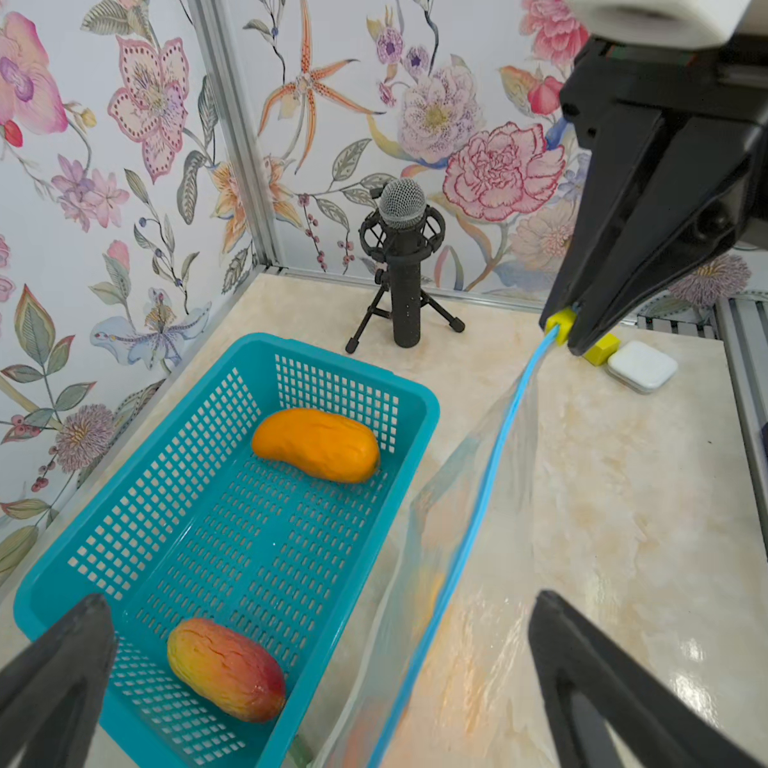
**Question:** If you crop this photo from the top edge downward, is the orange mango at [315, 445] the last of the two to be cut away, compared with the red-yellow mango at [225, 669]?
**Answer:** No.

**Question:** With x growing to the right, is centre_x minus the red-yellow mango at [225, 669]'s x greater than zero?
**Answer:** Yes.

